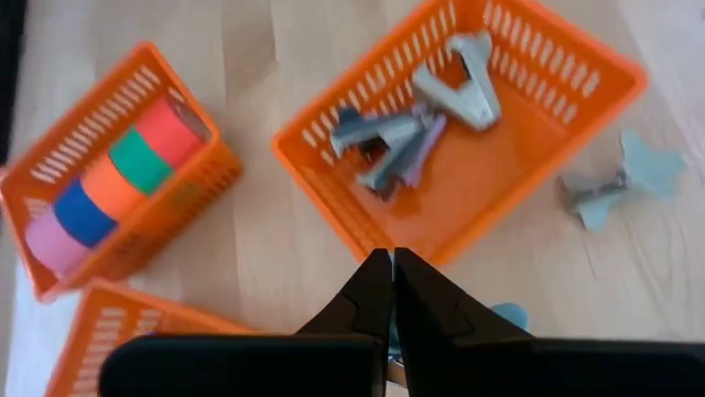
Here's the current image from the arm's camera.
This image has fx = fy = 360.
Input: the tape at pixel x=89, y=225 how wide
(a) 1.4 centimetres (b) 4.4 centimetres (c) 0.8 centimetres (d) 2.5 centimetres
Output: (d)
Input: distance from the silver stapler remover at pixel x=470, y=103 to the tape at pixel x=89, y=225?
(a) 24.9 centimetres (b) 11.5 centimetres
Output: (a)
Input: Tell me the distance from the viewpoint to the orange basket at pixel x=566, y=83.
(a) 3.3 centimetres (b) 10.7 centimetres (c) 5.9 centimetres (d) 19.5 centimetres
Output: (d)
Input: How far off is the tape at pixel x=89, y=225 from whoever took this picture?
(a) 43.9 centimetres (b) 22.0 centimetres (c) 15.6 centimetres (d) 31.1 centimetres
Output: (b)
